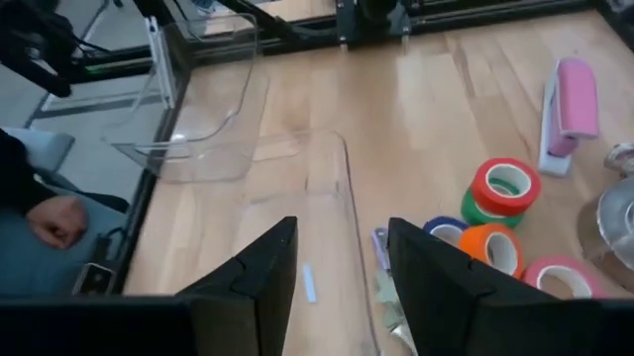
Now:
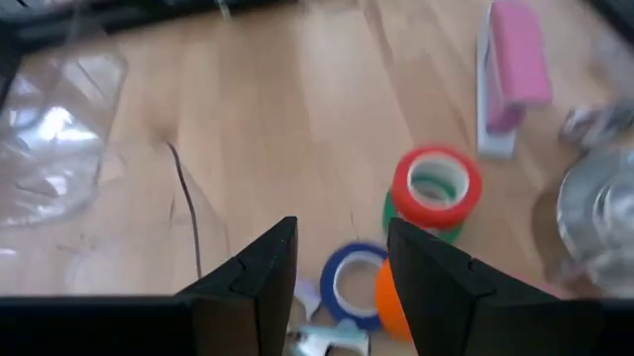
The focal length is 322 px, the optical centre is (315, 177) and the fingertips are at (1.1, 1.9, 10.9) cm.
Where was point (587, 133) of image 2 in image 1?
[627, 162]
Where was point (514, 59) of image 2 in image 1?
[573, 104]
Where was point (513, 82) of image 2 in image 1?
[570, 120]
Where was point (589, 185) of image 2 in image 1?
[624, 199]
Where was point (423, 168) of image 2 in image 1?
[497, 172]
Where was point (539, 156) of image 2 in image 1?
[588, 175]
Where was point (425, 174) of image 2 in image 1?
[498, 177]
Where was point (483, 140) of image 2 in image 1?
[544, 159]
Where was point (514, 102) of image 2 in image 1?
[569, 134]
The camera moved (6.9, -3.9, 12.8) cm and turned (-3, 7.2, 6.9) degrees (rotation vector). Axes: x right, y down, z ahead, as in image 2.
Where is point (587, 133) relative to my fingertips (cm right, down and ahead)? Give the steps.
In image 1: (627, 162)
Lens distortion: small
Without the rotation = (627, 162) rotated by (3, -7.2, -6.9) degrees = (554, 116)
Parallax in x = 554 - 587 = -33 px
Pixels from centre = 554 - 315 = 239 px
Depth = (focal length * move right - pixels from centre * move ahead) / parallax = (322 * 6.9 - 239 * 12.8) / (-33) = (2221.8 - 3059.2) / (-33) = -837.4 / (-33) = 25.4 cm
Right of the camera ~ 21.8 cm
Down from the camera ~ -3.5 cm
From the fingertips = (right, down, depth) - fingertips = (21.8, -3.5, 25.4) - (1.1, 1.9, 10.9) = (20.7, -5.4, 14.5) cm
Between the fingers? no
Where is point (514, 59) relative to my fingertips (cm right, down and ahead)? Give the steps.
In image 1: (573, 104)
Lens distortion: small
Without the rotation = (573, 104) rotated by (3, -7.2, -6.9) degrees = (505, 67)
Parallax in x = 505 - 514 = -9 px, too small to triangulate
Depth ~ 24.9 cm
Right of the camera ~ 15.6 cm
Down from the camera ~ -9.2 cm
From the fingertips = (right, down, depth) - fingertips = (15.6, -9.2, 24.9) - (1.1, 1.9, 10.9) = (14.5, -11.1, 14.0) cm
Between the fingers? no
